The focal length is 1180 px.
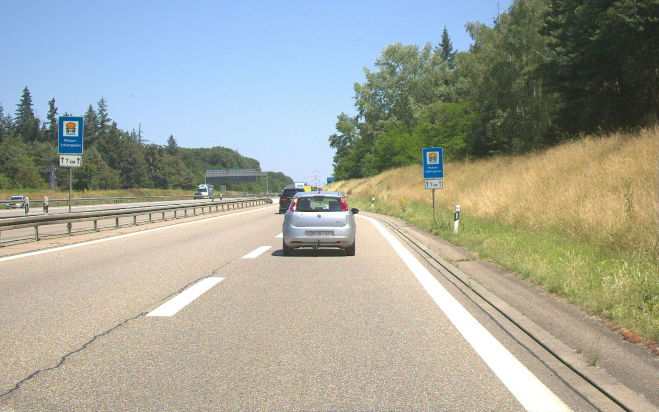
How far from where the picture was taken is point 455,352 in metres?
11.1

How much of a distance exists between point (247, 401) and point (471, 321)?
18.0 feet

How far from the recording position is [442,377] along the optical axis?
9.56 meters

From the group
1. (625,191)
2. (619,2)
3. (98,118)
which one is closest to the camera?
(625,191)

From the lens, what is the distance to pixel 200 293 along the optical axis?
16931 millimetres

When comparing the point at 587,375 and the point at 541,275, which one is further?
the point at 541,275

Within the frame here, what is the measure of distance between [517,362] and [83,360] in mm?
3854

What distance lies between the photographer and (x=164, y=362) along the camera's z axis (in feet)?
34.3

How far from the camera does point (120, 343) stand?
11.7 metres

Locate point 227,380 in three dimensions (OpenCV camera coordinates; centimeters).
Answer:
(-80, 144, 950)

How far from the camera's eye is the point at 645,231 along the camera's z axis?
20681mm

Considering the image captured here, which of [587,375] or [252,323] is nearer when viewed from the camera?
[587,375]

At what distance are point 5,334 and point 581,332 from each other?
606 cm

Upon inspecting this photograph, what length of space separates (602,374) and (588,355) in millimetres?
960

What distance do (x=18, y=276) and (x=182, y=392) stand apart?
40.7 ft

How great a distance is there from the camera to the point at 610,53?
6454cm

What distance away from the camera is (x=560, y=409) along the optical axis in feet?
27.0

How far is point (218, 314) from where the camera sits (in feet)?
46.6

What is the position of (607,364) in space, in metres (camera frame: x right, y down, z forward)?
(2.43, 1.40, 10.19)

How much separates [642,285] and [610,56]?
1958 inches

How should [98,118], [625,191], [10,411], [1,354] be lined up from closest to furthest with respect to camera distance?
[10,411], [1,354], [625,191], [98,118]

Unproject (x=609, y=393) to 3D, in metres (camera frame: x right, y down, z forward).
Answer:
(2.13, 1.44, 8.90)

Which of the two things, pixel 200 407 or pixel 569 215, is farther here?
pixel 569 215
